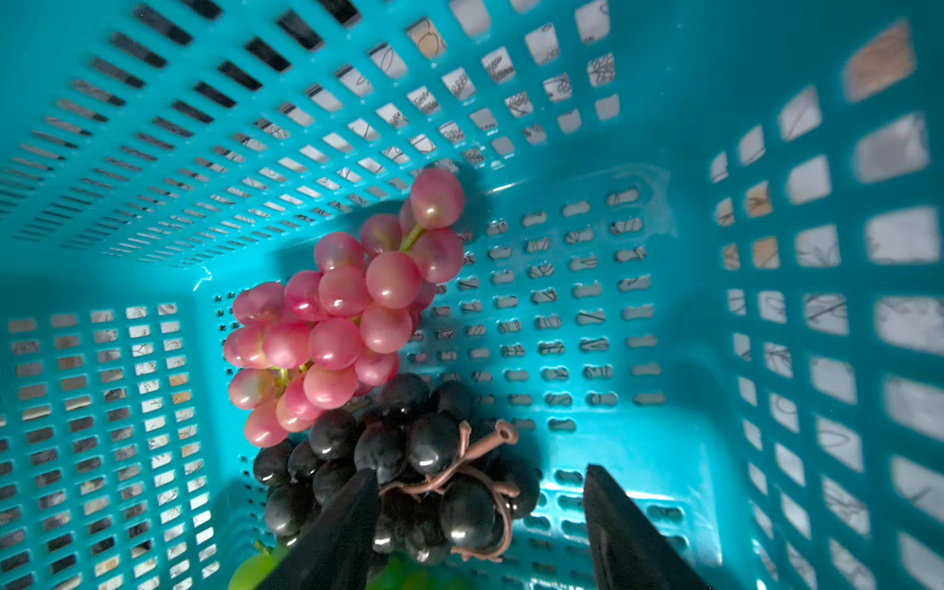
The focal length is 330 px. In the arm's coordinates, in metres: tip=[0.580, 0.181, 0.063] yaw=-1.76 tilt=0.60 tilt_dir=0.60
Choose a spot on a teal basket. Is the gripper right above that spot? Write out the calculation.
Teal basket: pixel (663, 127)
Where the gripper would land: (525, 427)
Offset right in the image ≈ 0.045 m
Offset up in the image ≈ 0.100 m
Image right, in the arm's axes = (cos(yaw), sin(yaw)) = (cos(-1.76), sin(-1.76)) = (-0.188, -0.982)
Image up, in the arm's axes = (-sin(yaw), cos(yaw)) = (0.982, -0.188)
Move = offset right × image right + offset up × image up = 0.045 × (-0.188, -0.982) + 0.100 × (0.982, -0.188) = (0.090, -0.063) m
New position = tip + move = (0.580, 0.181) + (0.090, -0.063) = (0.670, 0.118) m
Length of the move = √(0.090² + (-0.063)²) = 0.110 m
Lined up (within 0.02 m)? 0.110 ≥ 0.02, so no
